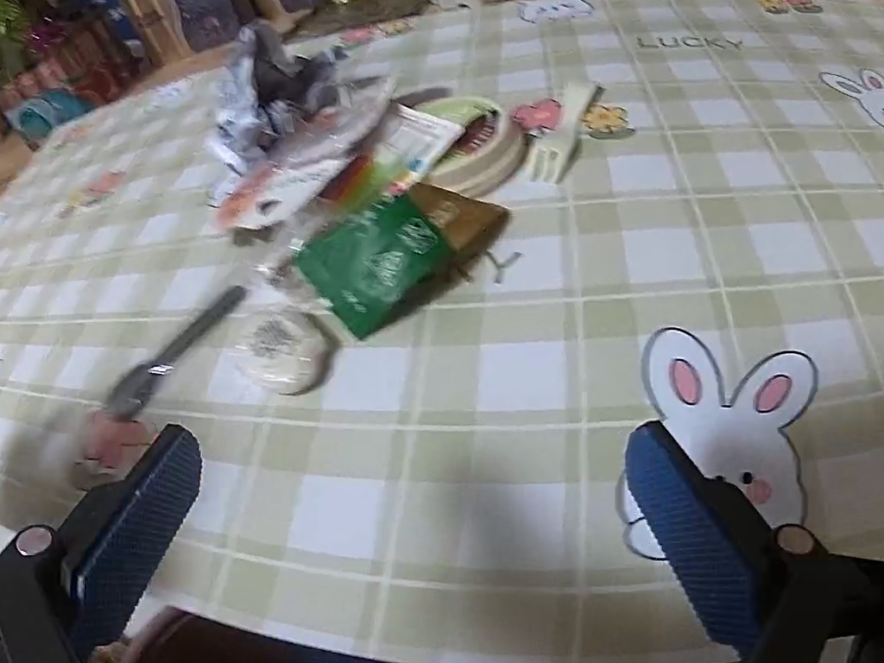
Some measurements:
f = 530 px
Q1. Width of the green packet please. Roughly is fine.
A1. around 6 cm

